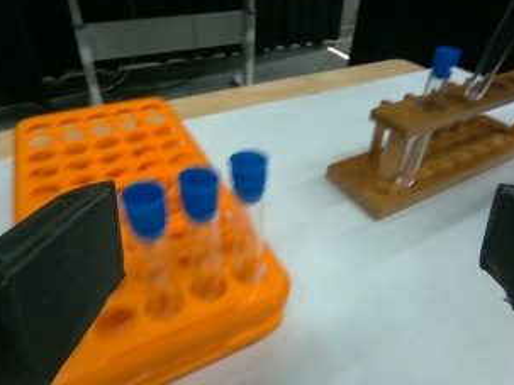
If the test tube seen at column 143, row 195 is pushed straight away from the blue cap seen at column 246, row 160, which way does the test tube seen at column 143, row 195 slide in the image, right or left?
Left.
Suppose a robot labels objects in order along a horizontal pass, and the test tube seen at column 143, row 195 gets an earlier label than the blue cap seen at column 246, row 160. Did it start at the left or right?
Left.
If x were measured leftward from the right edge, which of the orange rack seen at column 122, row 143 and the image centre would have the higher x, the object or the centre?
The object.
